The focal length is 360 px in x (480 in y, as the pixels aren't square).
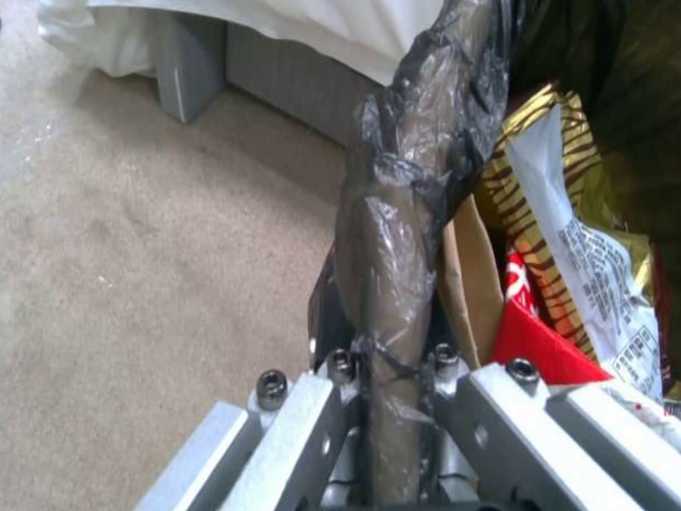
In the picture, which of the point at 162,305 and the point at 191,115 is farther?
the point at 191,115

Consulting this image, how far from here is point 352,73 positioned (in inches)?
24.00

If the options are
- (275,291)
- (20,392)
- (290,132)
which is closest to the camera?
(20,392)

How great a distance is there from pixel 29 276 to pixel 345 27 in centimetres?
43.4

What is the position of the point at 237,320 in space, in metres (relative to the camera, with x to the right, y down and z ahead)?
(-0.131, 0.061, 0.457)

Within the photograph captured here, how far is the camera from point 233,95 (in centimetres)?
67.1

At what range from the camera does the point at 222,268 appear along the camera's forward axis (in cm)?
48.4

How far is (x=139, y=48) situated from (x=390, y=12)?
0.408m

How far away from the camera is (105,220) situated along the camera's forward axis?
474 mm

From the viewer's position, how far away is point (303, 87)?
25.08 inches

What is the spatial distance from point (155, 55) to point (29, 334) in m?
0.349

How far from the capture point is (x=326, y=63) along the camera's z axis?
1.994ft

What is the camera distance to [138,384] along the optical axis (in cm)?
39.0

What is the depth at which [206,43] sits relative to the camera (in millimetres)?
590

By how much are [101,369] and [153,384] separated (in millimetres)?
56

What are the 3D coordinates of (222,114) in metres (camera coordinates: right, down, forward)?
(-0.211, -0.189, 0.640)

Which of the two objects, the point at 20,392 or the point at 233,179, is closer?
the point at 20,392

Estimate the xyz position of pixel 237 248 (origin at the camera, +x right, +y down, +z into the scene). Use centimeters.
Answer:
(-14.5, -0.8, 50.6)

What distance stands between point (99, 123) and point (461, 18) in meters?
0.605

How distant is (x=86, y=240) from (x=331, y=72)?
0.412 meters

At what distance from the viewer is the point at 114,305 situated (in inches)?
16.65

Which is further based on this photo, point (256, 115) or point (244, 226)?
point (256, 115)

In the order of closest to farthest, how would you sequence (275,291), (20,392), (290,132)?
(20,392), (275,291), (290,132)
